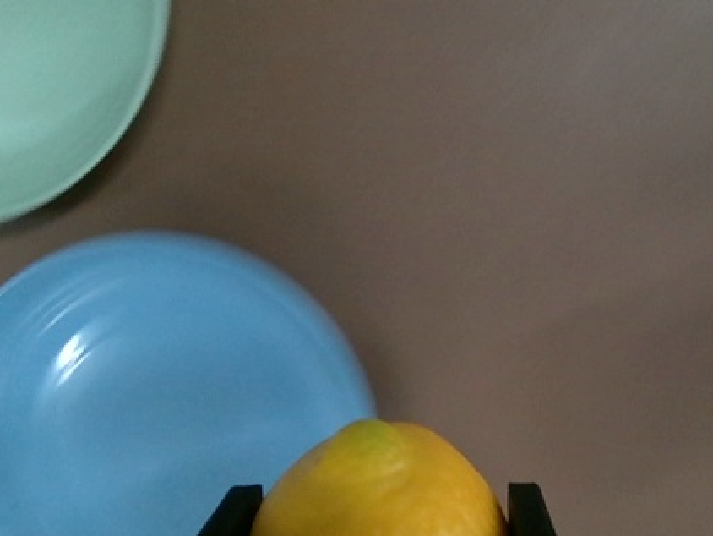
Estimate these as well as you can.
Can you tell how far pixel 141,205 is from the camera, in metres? 0.317 m
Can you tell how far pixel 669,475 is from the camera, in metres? 0.297 m
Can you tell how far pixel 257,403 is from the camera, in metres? 0.311 m
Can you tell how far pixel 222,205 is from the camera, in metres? 0.312 m
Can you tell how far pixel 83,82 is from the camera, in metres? 0.307 m
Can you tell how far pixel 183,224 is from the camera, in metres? 0.315 m
